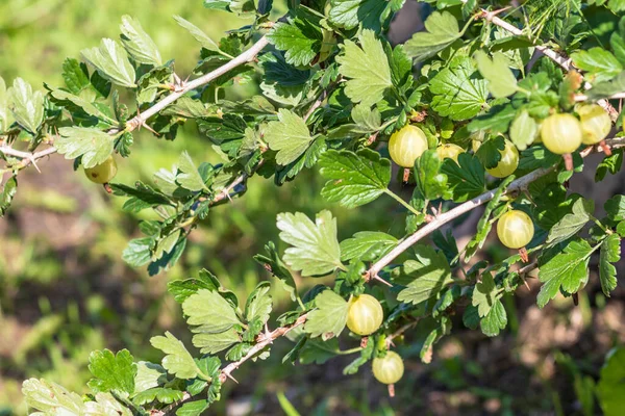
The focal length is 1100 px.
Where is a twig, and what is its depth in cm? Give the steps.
Position in the image: (197, 83)
Edge pixels: (126, 127), (268, 41)
Apparent size = √((268 − 126)² + (127 − 41)²) = 166 px
Real size ≈ 7.3 cm
Distance from the camera = focal length × real size ÷ apparent size = 1100 × 7.3 ÷ 166 = 48.4 cm
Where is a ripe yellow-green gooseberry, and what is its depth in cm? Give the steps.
Position in the image: (561, 133)
Edge pixels: (541, 126), (580, 140)
Apparent size = √((580 − 541)² + (140 − 126)²) = 41 px
Real size ≈ 1.5 cm
Distance from the camera = focal length × real size ÷ apparent size = 1100 × 1.5 ÷ 41 = 40.2 cm
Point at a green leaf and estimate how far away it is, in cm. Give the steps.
Position in the image: (365, 70)
Edge pixels: (363, 30), (369, 105)
Apparent size = √((369 − 363)² + (105 − 30)²) = 75 px
Real size ≈ 3.0 cm
Distance from the camera = focal length × real size ÷ apparent size = 1100 × 3.0 ÷ 75 = 44.0 cm
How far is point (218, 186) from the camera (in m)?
0.506
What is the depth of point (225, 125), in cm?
48.5
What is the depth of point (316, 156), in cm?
45.7
